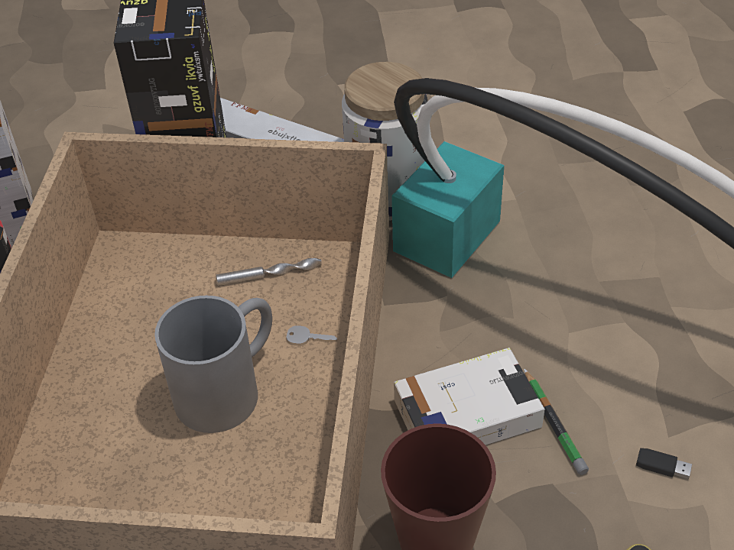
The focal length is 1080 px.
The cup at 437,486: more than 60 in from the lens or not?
no

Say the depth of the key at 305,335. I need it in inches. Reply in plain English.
Roughly 38.2 in from the viewpoint.

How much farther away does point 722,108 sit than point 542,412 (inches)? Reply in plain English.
Around 11.8 in, I think.

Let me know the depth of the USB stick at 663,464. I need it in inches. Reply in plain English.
34.0 in.

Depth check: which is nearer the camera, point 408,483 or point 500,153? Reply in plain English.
Point 408,483.

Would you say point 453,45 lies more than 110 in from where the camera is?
no

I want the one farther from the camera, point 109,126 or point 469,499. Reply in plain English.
It's point 109,126.

